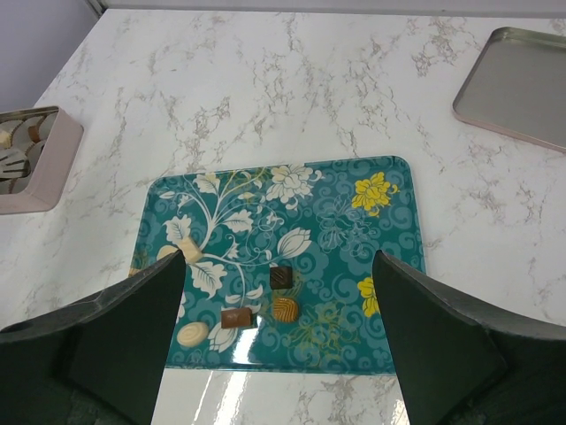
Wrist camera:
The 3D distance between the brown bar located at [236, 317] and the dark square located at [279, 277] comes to 0.068 m.
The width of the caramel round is 0.029 m.
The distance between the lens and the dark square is 0.414 m.
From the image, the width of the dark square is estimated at 0.027 m.
